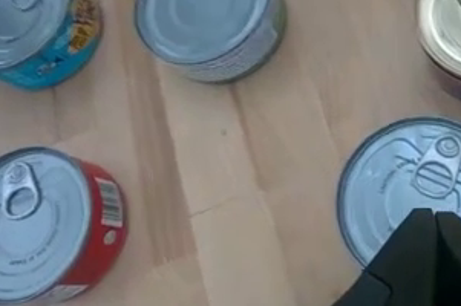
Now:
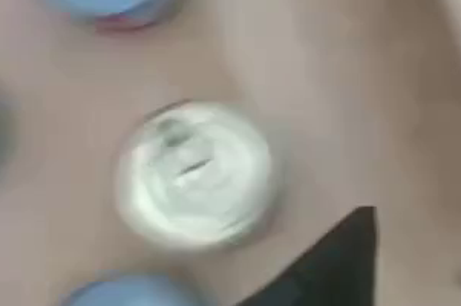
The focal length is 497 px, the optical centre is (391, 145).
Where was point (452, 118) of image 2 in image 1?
out of view
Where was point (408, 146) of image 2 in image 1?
out of view
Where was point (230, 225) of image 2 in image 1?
out of view
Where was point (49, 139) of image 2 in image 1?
[326, 20]
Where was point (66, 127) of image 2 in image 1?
[341, 8]
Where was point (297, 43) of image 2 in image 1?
out of view
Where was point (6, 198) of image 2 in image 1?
[289, 75]
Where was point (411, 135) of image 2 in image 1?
out of view
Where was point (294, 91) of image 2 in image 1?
out of view
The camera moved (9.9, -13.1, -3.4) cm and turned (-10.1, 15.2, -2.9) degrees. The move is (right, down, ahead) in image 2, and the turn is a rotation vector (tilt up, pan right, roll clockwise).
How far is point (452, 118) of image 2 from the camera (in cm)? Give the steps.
In image 1: out of view, so can't triangulate
Depth by eye ≈ 34.2 cm
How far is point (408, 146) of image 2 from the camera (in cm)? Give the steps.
In image 1: out of view, so can't triangulate
Depth by eye ≈ 33.5 cm
